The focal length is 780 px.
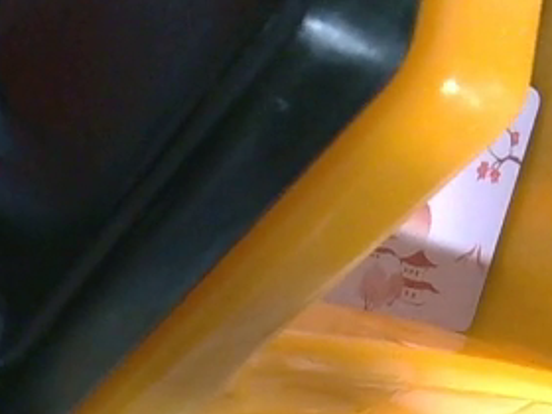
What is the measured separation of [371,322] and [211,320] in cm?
7.3

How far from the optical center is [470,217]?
0.159 m

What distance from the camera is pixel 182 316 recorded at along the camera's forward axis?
0.063 m

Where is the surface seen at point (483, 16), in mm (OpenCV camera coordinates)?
(13, -12, 51)

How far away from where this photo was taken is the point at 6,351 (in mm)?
63

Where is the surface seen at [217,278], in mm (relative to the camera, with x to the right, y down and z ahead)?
(-5, 6, 60)

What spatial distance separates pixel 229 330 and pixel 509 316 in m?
0.109

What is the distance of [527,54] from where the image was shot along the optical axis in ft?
0.176

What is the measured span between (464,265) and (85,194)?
0.378 feet

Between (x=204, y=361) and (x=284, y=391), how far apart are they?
0.026m

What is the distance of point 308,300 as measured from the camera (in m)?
0.065

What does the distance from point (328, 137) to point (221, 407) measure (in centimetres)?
3.8

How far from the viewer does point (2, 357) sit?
0.063m

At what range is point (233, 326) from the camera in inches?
2.53

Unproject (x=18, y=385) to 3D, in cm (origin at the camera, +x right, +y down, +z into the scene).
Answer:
(-2.2, 1.5, 6.5)

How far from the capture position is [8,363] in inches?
2.48

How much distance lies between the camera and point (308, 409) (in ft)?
0.319

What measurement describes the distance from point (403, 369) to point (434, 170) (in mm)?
51
